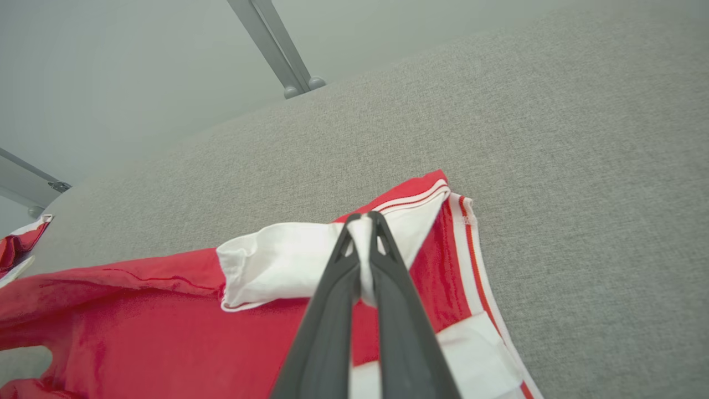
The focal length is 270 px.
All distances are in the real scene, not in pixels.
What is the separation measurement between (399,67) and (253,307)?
12.02 inches

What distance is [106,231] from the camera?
1.129ft

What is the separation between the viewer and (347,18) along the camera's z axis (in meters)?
0.56

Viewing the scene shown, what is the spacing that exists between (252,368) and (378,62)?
63.2 cm

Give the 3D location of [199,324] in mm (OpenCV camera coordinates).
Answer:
(-123, 100, 215)

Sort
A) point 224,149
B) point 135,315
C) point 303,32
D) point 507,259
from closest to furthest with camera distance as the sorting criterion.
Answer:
point 507,259 → point 135,315 → point 224,149 → point 303,32

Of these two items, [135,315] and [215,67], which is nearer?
[135,315]

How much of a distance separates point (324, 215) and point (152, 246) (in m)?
0.20

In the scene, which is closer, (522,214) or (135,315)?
(522,214)

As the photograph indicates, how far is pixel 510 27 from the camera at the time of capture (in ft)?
1.03

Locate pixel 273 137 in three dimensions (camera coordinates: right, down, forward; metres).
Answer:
(-0.098, -0.075, 0.332)

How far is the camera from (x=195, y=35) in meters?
0.57

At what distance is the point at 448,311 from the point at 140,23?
0.77m

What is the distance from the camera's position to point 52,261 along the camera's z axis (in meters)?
0.36

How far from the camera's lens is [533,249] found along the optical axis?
6.66 inches

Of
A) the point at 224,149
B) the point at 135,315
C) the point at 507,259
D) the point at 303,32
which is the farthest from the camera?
the point at 303,32

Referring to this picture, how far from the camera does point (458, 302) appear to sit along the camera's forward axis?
0.16 m

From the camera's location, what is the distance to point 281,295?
0.16m

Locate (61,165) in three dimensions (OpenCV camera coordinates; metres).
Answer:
(-1.014, -0.116, 0.900)

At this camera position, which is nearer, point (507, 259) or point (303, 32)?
point (507, 259)

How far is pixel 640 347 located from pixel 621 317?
0.01 metres

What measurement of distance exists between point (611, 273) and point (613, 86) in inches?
6.54

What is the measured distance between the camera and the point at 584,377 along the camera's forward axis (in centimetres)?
13.2
